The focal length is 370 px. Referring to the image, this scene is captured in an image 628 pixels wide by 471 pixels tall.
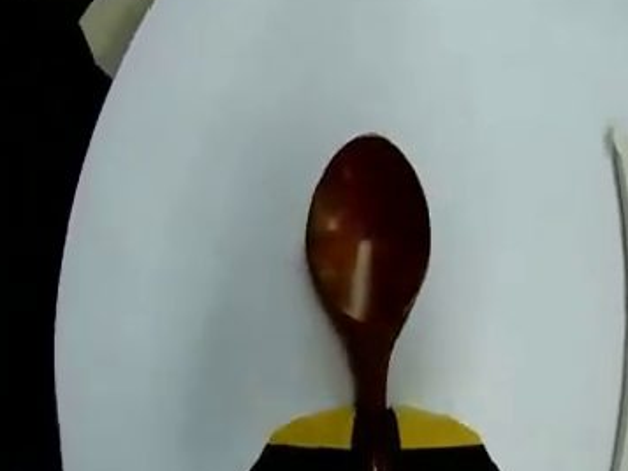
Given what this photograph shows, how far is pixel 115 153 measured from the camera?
148 millimetres

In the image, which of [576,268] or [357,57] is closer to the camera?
[576,268]

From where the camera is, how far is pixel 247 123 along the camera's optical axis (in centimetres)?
14.1

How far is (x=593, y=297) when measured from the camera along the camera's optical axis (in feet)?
0.378

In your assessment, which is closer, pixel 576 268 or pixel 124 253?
pixel 576 268

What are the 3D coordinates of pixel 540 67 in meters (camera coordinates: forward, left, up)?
(0.131, -0.098, 0.077)

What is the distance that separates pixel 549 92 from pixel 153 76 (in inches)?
7.01

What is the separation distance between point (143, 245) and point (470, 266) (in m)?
0.126

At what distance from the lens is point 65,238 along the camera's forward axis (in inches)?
5.74

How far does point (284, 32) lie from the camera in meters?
0.147

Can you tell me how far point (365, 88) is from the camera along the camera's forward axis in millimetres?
138

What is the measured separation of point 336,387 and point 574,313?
0.095 m

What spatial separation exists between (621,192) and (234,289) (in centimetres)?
16.5

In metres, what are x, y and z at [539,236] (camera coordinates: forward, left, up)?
(0.122, -0.084, 0.000)

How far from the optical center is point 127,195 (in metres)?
0.144

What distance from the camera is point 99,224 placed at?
0.471 feet

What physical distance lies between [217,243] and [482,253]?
97mm

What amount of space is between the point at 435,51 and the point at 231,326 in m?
0.136

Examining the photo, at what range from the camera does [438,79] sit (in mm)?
135

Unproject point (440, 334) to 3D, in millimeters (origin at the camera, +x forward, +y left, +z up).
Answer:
(121, -44, -35)
